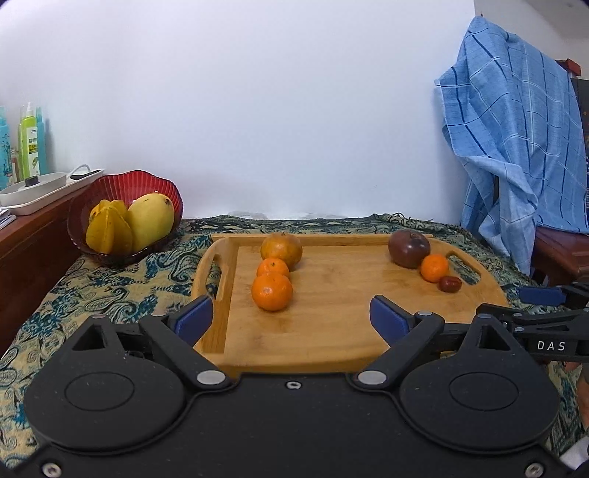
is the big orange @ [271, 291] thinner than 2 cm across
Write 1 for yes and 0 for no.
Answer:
0
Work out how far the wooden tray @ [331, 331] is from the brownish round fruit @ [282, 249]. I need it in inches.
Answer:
4.8 in
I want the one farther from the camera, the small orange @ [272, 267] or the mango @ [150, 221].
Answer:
the mango
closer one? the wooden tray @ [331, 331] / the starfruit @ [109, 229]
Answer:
the wooden tray
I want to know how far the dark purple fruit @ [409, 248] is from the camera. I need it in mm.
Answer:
355 mm
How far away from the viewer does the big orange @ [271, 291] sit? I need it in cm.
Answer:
26.3 cm
